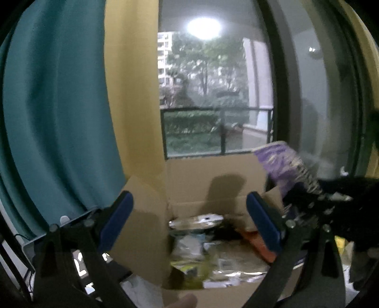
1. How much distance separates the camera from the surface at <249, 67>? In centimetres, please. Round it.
33 cm
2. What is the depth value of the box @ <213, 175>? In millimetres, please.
345 mm
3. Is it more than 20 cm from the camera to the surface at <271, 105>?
Yes
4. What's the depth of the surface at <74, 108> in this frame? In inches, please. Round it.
6 in
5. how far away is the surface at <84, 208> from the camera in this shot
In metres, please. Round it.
0.23 m
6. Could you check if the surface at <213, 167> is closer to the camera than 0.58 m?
Yes
